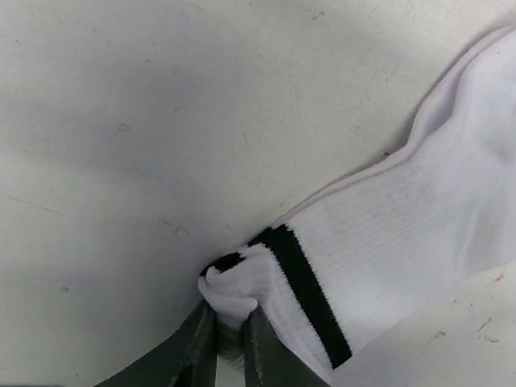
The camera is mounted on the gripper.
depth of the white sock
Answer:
17.6 cm
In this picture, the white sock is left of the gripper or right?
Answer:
right
